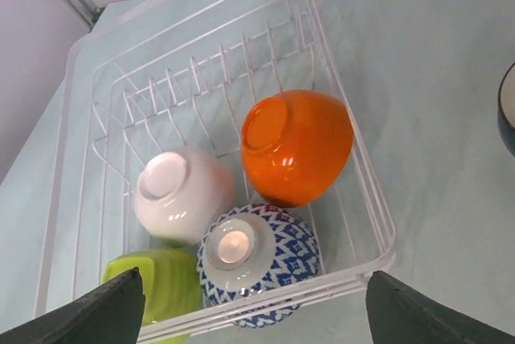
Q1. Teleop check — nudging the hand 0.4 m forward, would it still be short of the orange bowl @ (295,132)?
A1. nope

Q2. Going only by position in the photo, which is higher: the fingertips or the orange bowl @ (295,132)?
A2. the orange bowl @ (295,132)

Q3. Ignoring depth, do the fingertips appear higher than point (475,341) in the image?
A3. yep

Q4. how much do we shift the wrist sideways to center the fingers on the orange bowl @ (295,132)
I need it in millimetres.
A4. 34 right

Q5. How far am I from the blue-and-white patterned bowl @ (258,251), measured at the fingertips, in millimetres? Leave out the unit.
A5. 187

